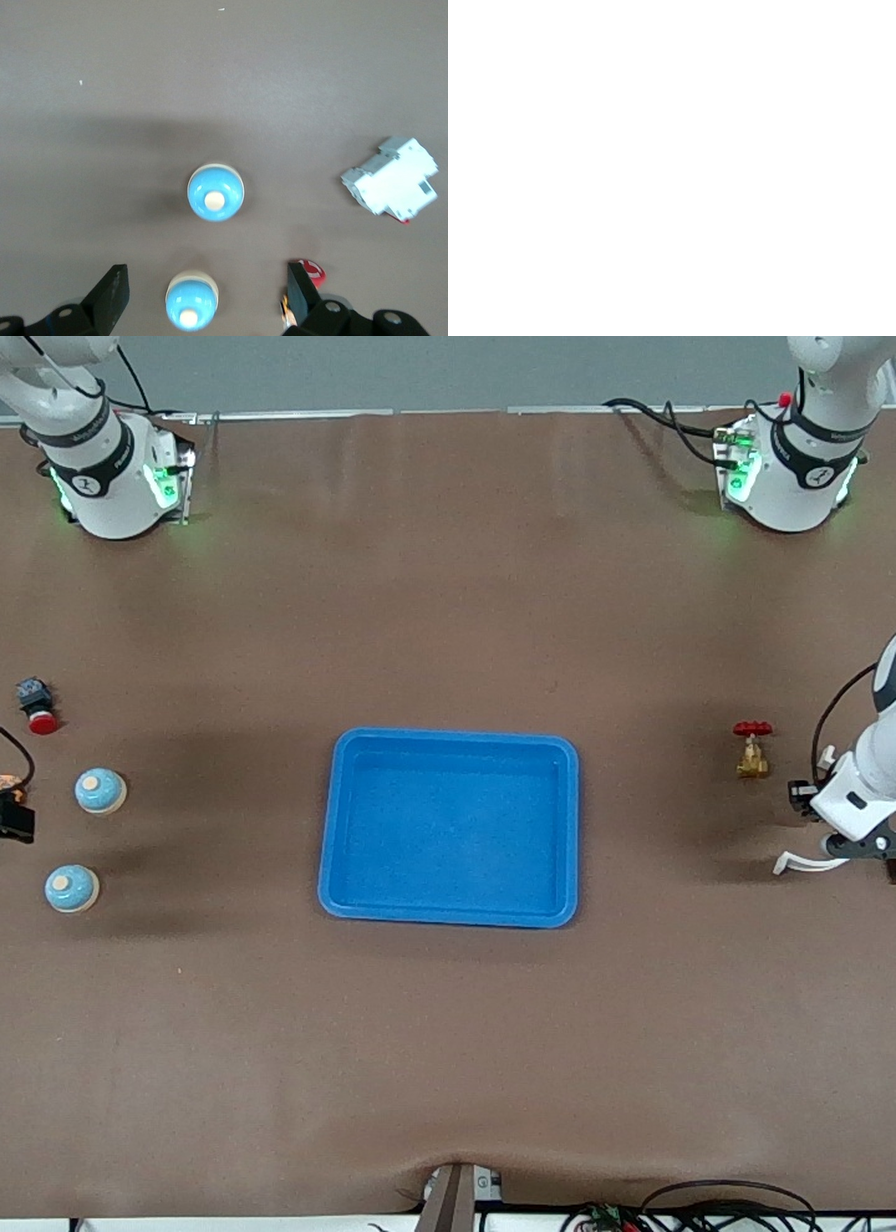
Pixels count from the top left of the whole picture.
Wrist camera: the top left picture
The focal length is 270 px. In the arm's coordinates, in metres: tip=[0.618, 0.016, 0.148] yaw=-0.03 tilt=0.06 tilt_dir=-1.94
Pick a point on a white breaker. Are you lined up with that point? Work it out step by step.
White breaker: at (391, 176)
Where the gripper would land: (216, 209)
Error right in the image ≈ 0.174 m
Error up in the image ≈ 0.032 m
Image right, in the arm's axes = (cos(yaw), sin(yaw)) = (cos(-0.03), sin(-0.03)) = (1.000, -0.030)
Image up, in the arm's axes = (-sin(yaw), cos(yaw)) = (0.030, 1.000)
Move = error right · image right + error up · image up = 0.174 · (1.000, -0.030) + 0.032 · (0.030, 1.000) = (0.175, 0.027) m
Goal = tip + move = (0.618, 0.016) + (0.175, 0.027) = (0.793, 0.043) m
Length of the move = √(0.175² + 0.027²) = 0.177 m
Lined up (within 0.02 m)? 0.177 ≥ 0.02, so no
